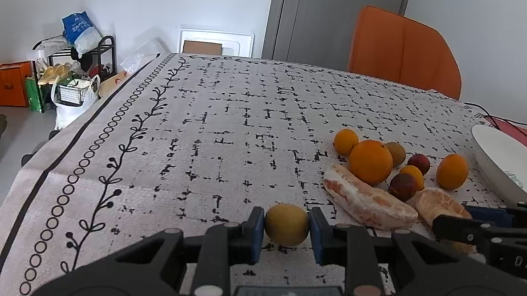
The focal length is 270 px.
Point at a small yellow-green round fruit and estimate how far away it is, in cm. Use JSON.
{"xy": [286, 228], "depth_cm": 13.4}
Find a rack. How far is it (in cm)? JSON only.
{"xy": [73, 71], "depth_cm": 126.8}
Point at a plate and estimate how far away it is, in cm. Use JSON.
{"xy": [509, 161], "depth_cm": 33.5}
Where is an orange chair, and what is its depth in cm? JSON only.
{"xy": [404, 52], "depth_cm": 80.7}
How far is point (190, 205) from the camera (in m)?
0.177
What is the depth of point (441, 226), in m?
0.180
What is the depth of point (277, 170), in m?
0.229
